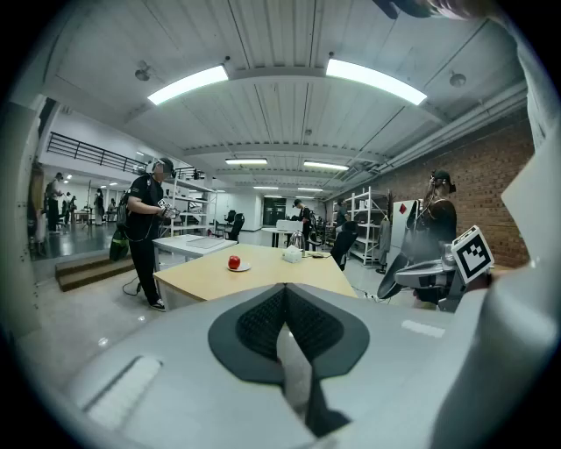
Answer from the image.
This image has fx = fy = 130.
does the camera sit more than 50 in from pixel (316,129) Yes
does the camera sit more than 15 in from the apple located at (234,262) Yes
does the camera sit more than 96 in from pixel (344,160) Yes
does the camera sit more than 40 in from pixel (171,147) Yes
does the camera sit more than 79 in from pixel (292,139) Yes
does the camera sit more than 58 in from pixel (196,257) No
